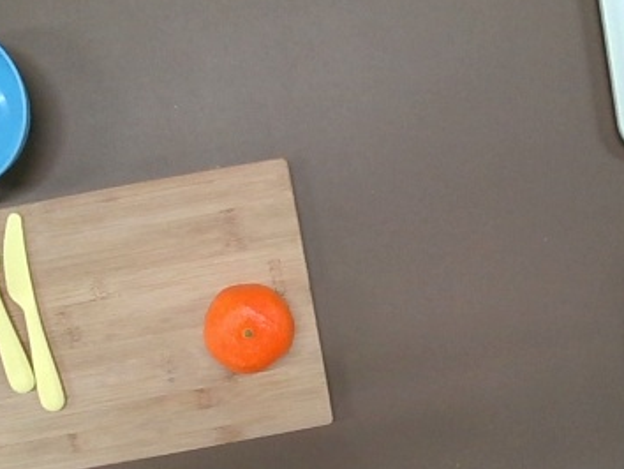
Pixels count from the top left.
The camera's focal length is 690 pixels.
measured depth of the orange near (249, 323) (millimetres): 540
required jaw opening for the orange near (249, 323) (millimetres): 71
